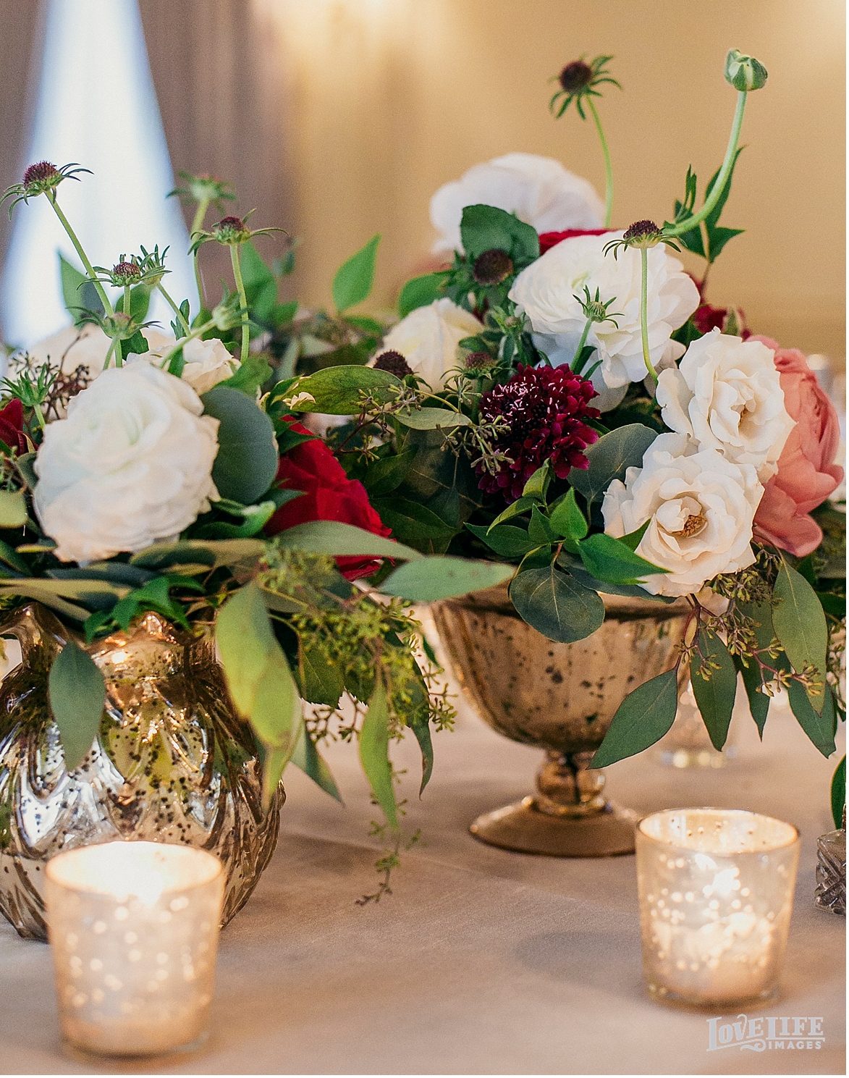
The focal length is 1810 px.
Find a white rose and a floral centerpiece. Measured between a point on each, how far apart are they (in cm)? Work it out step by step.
White rose: pixel (124, 465), depth: about 66.1 cm
Floral centerpiece: pixel (604, 427), depth: about 82.9 cm
Gap across the image: about 19.4 cm
Depth gap = 82.9 - 66.1 = 16.8 cm
Straight-line distance = sqrt(gap across the image^2 + depth gap^2) = sqrt(19.4^2 + 16.8^2) = 25.7 cm
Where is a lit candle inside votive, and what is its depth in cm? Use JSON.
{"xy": [134, 943], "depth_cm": 64.6}
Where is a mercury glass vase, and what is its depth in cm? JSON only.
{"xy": [558, 710], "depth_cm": 88.7}
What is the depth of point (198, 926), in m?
0.65
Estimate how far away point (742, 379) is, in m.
0.78
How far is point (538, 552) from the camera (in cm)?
78.9
